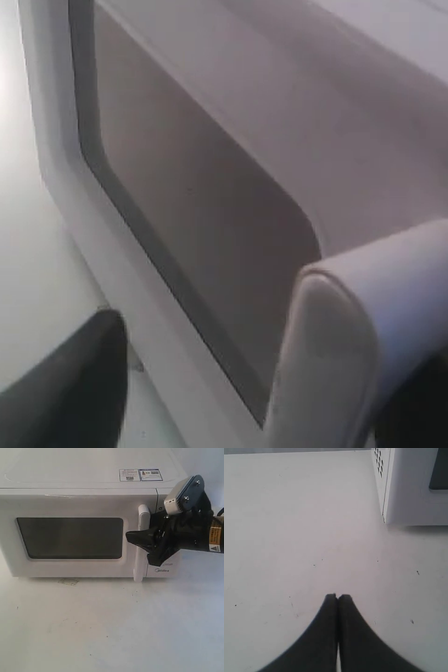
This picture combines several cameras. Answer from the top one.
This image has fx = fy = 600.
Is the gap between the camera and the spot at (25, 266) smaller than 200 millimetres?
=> no
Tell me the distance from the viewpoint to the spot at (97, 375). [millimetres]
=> ~96 millimetres
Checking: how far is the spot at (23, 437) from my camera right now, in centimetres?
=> ~7.4 centimetres
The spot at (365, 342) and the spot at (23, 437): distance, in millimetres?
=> ~45 millimetres
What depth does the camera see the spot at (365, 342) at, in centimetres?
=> ~8.3 centimetres
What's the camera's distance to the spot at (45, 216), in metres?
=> ~0.421 metres
